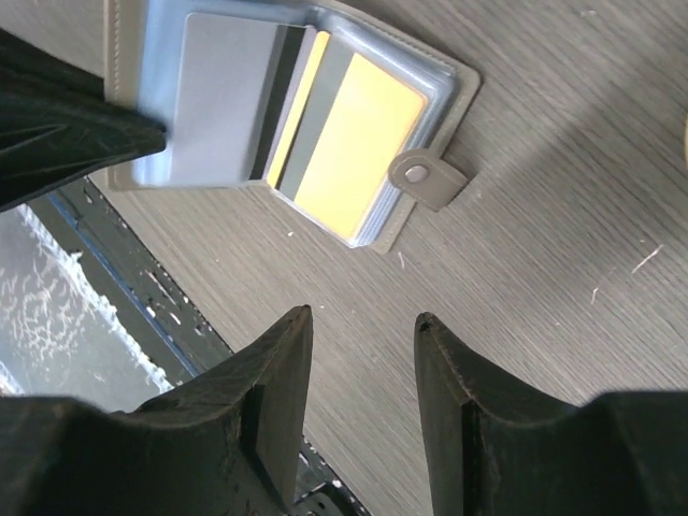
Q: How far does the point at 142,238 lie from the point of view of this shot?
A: Roughly 0.382 m.
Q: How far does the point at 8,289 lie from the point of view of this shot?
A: Roughly 0.579 m.
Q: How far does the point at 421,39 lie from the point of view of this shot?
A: Roughly 0.202 m.
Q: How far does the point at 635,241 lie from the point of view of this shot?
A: Roughly 0.179 m.
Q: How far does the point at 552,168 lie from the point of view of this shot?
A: Roughly 0.188 m.
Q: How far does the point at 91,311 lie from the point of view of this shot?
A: Roughly 0.469 m.
